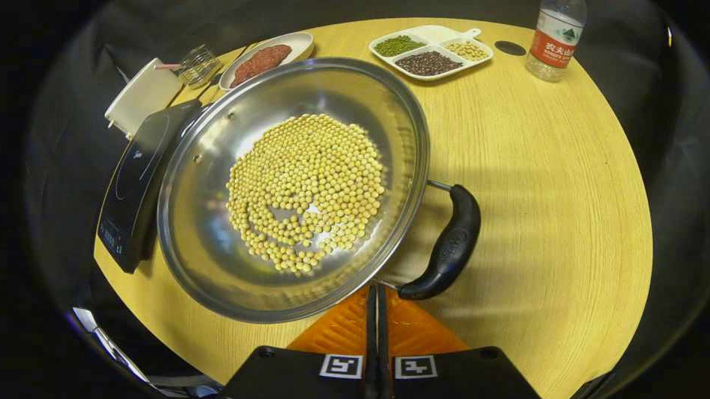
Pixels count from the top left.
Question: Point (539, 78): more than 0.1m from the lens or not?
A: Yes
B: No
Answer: A

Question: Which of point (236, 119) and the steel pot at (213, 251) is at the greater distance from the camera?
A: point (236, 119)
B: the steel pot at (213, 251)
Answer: A

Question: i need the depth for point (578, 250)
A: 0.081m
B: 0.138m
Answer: B

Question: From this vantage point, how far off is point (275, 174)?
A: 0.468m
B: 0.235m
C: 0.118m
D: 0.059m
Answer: B

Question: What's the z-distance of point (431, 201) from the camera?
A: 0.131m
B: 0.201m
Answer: B

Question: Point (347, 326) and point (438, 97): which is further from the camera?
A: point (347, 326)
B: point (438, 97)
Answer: B

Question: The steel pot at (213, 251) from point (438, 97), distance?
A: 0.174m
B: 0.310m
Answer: B

